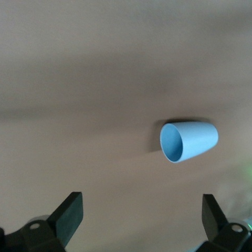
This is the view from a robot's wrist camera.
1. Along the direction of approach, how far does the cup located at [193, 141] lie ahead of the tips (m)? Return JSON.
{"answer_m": 0.223}
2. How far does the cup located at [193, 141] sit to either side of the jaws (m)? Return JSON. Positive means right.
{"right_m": 0.082}
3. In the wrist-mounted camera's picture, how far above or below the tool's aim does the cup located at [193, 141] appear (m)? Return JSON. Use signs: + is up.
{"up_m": 0.019}
